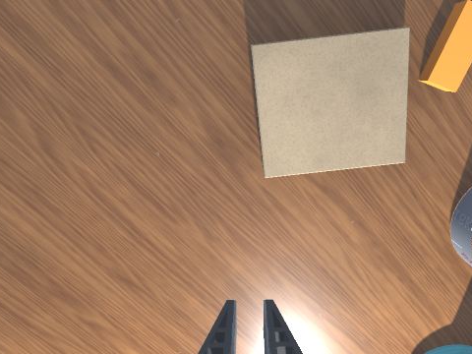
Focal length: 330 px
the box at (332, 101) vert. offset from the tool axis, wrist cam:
7.7 cm up.
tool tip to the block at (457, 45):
20.3 cm.
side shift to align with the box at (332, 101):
5.3 cm to the right.
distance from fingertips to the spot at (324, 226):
13.8 cm.
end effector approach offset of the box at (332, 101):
10.1 cm.
